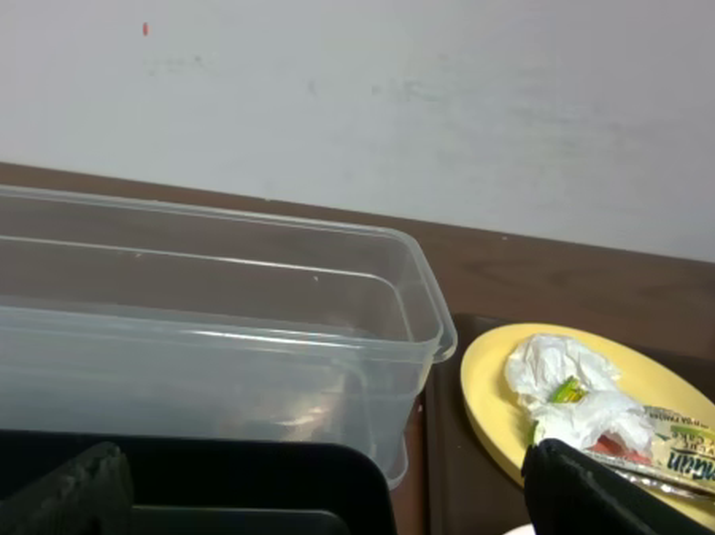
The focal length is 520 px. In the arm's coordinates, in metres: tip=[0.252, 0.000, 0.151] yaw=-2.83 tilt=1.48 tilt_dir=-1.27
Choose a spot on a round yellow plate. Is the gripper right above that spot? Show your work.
Round yellow plate: pixel (650, 383)
Where the gripper would land: below the picture
Gap right in the picture ~ 0.271 m
Gap up in the picture ~ 0.228 m
Picture right, in the arm's axes = (cos(yaw), sin(yaw)) = (cos(-2.83), sin(-2.83)) = (-0.952, -0.307)
Picture up, in the arm's axes = (-sin(yaw), cos(yaw)) = (0.307, -0.952)
Move = gap right * picture right + gap up * picture up = 0.271 * (-0.952, -0.307) + 0.228 * (0.307, -0.952) = (-0.188, -0.300) m
Goal = tip + move = (0.252, 0.000) + (-0.188, -0.300) = (0.064, -0.300) m
Length of the move = sqrt((-0.188)**2 + (-0.300)**2) = 0.354 m
Lined up (within 0.02 m)? 0.354 >= 0.02, so no
